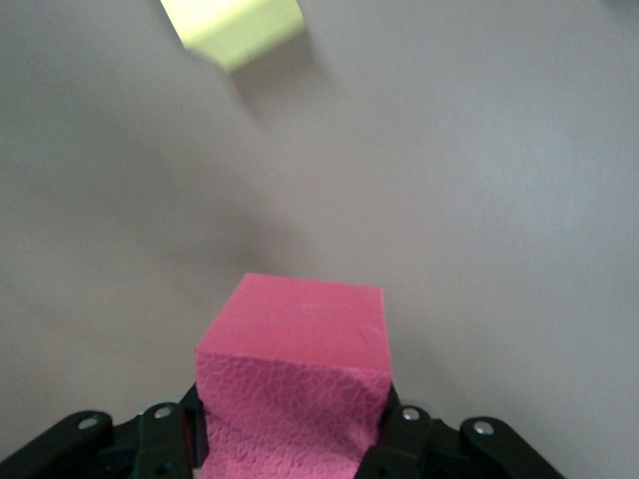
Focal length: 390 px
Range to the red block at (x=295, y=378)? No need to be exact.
11 cm
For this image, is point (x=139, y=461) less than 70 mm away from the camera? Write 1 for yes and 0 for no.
0
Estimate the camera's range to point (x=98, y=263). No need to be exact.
30 cm
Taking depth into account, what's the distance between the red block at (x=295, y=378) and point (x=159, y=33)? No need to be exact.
24 cm
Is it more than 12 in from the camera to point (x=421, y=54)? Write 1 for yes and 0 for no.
0
